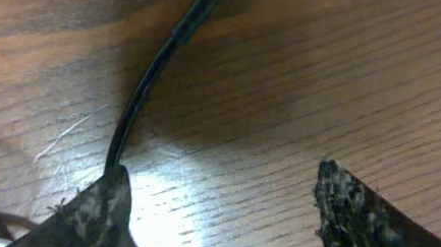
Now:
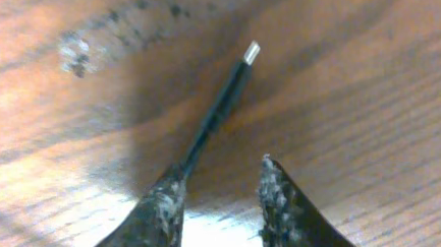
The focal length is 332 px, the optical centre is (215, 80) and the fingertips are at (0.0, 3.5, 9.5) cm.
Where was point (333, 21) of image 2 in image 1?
out of view
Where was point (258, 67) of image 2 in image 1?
out of view
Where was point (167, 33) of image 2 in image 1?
out of view
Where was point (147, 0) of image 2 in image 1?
out of view
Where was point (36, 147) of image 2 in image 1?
out of view
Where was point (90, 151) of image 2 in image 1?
[43, 48]
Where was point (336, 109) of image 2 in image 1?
[300, 34]
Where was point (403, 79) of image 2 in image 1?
[367, 13]
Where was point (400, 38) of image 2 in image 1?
out of view
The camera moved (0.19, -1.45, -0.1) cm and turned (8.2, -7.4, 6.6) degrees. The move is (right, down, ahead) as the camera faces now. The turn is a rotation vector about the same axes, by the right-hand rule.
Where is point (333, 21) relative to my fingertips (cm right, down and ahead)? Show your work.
In image 1: out of view, so can't triangulate
Estimated depth ≈ 11.5 cm
Right of the camera = (x − centre x) × depth / focal length = (333 − 215) × 11.5 / 332 = 4.1 cm
Down from the camera = (y − centre y) × depth / focal length = (21 − 80) × 11.5 / 332 = -2.0 cm
Offset = (right, down, depth) − fingertips = (4.1, -2.0, 11.5) − (0.0, 3.5, 9.5) = (4.1, -5.5, 2.0) cm
Between the fingers? no
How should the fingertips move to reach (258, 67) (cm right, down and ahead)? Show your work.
In image 1: out of view, so can't triangulate
Estimated depth ≈ 11.7 cm
Right of the camera = (x − centre x) × depth / focal length = (258 − 215) × 11.7 / 332 = 1.5 cm
Down from the camera = (y − centre y) × depth / focal length = (67 − 80) × 11.7 / 332 = -0.5 cm
Offset = (right, down, depth) − fingertips = (1.5, -0.5, 11.7) − (0.0, 3.5, 9.5) = (1.5, -4.0, 2.2) cm
Between the fingers? no
